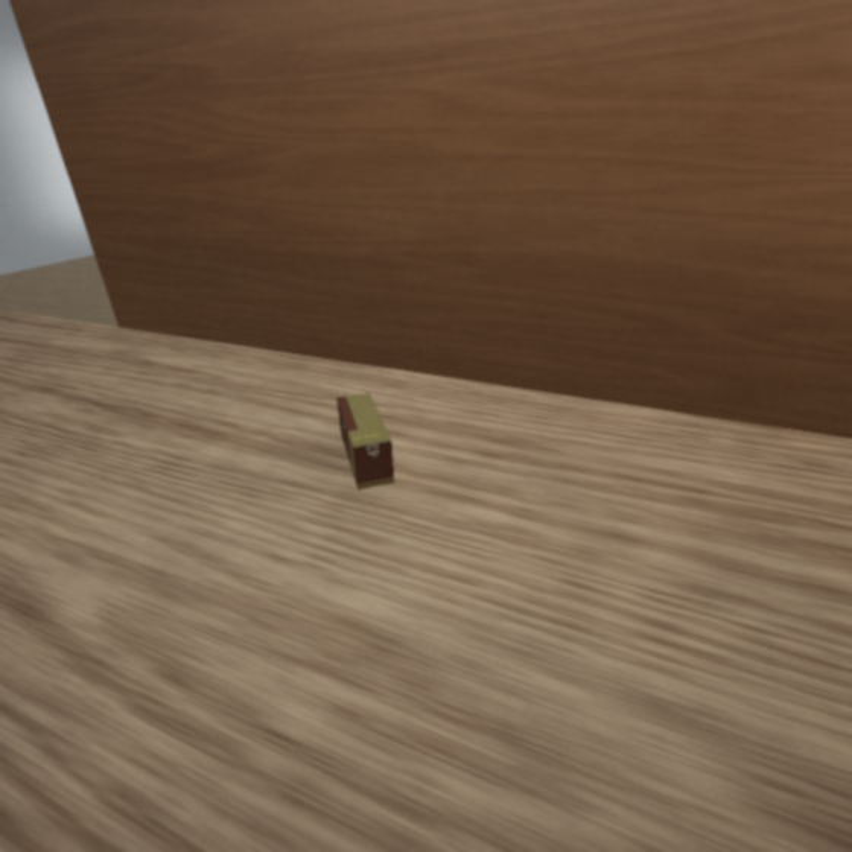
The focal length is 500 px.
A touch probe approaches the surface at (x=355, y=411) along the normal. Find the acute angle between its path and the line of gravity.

About 0°

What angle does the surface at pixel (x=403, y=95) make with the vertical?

About 0°

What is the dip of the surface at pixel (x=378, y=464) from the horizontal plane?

About 90°

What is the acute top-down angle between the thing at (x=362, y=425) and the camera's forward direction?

About 16°

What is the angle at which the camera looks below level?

About 30°

